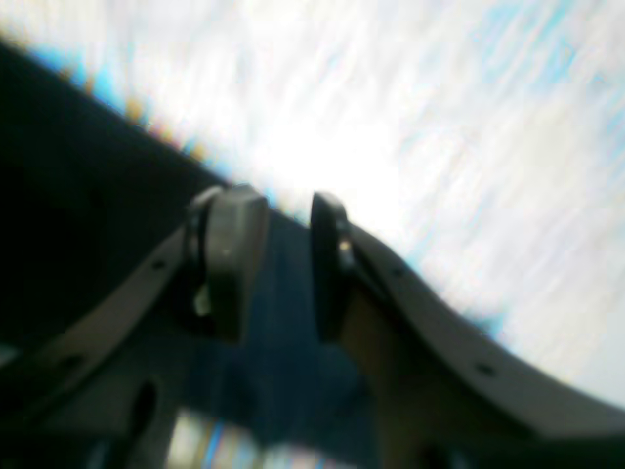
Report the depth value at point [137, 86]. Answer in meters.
about 0.195 m
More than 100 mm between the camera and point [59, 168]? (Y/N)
Y
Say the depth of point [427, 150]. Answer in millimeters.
about 263 mm
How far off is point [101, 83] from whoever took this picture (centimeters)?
about 18.8 cm
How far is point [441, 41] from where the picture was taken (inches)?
about 10.3 in
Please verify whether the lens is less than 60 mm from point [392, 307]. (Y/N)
N
